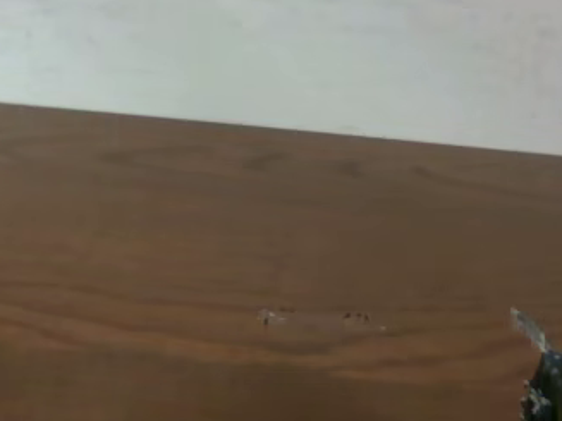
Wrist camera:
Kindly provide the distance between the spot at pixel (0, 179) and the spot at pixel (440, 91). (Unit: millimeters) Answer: 448 millimeters
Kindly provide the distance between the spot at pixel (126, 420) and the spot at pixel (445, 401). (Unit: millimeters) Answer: 176 millimeters
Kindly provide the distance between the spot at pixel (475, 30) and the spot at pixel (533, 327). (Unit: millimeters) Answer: 324 millimeters
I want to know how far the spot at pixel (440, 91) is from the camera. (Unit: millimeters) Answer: 609 millimeters
